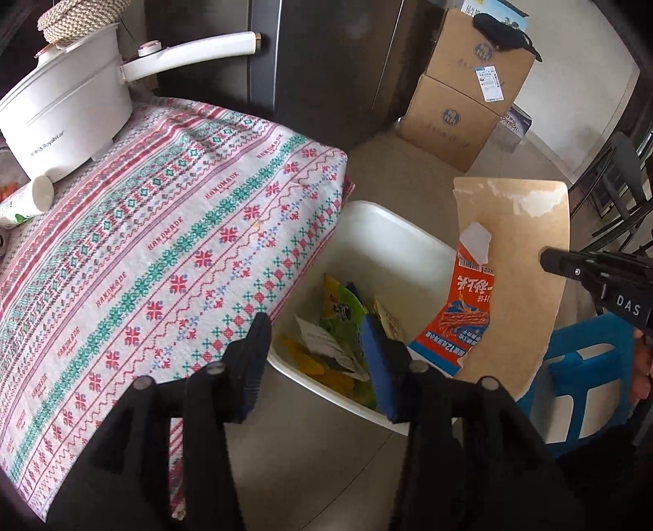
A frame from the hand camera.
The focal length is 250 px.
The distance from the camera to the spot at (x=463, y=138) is 75.5 cm.
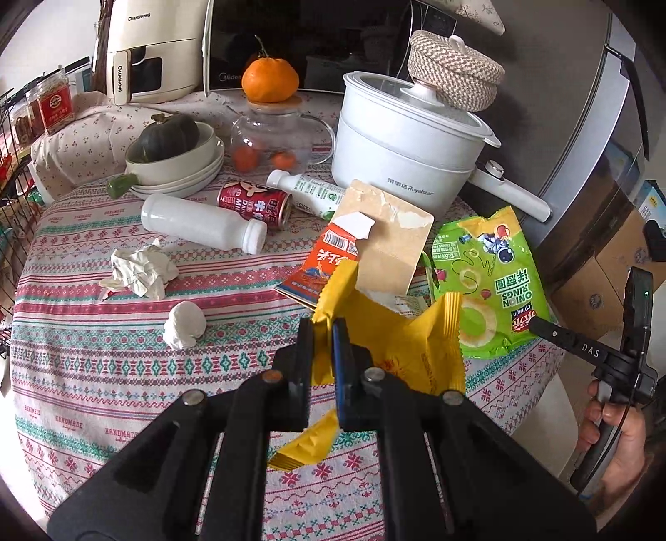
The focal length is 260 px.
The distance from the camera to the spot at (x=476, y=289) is 26.5 cm.
